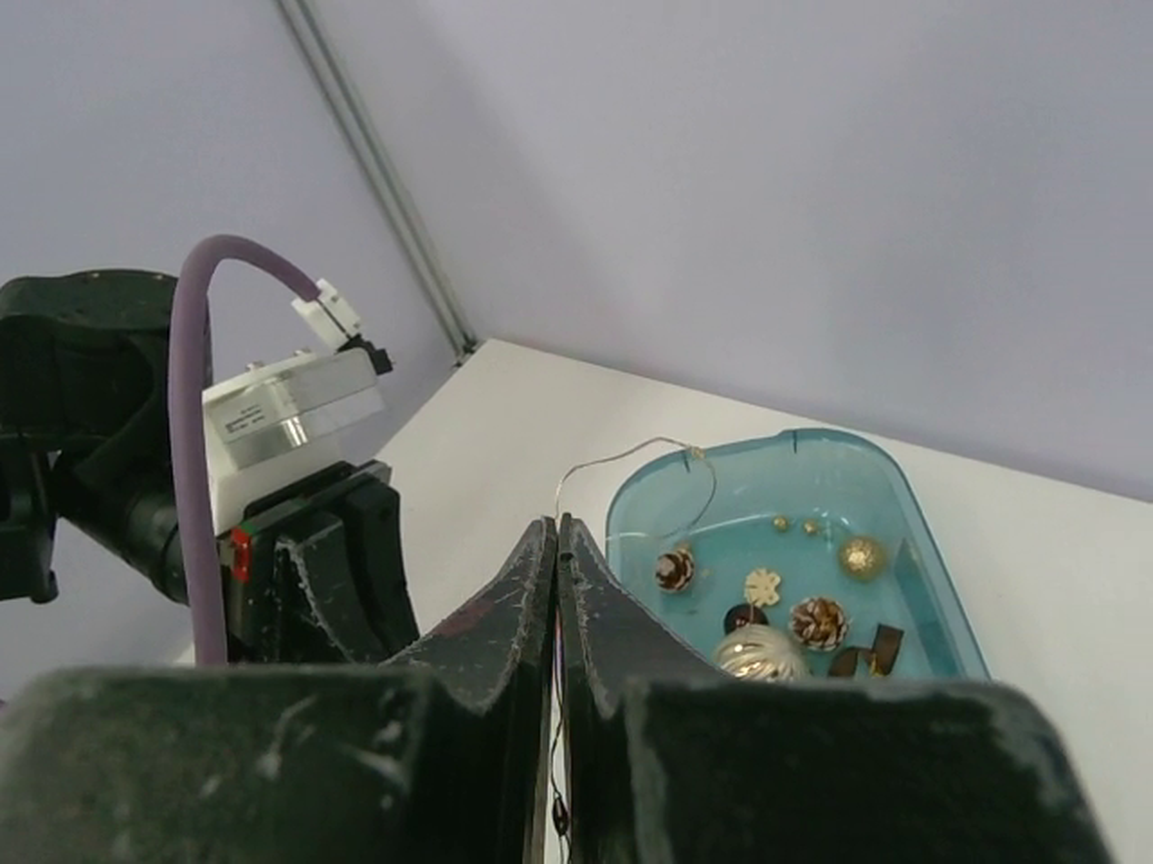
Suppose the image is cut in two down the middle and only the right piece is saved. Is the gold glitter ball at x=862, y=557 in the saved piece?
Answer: Yes
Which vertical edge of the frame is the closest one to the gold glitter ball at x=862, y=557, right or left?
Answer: Right
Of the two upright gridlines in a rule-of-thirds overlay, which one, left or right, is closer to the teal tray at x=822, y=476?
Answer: Right
